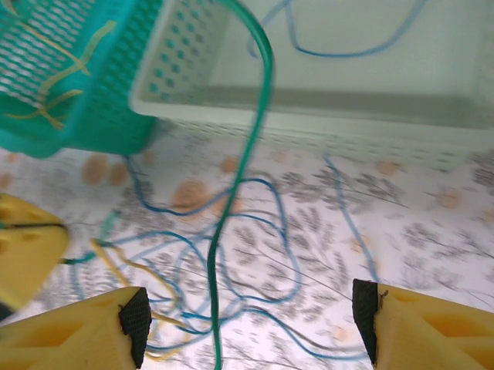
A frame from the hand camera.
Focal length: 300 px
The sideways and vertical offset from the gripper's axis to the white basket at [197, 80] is 5 centimetres to the left and 4 centimetres up.
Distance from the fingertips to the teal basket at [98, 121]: 23 centimetres.
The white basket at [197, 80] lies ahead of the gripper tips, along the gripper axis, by 25 centimetres.
